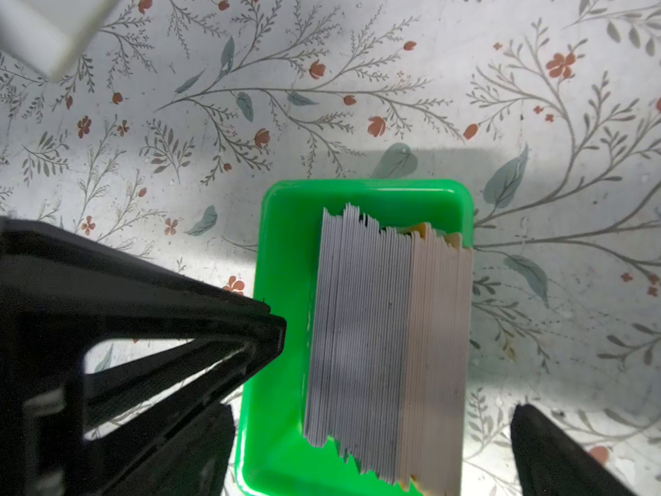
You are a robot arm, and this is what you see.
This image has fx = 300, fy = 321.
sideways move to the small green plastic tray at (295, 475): Left by 3 cm
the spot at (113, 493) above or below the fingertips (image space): Below
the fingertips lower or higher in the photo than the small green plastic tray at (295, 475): Higher
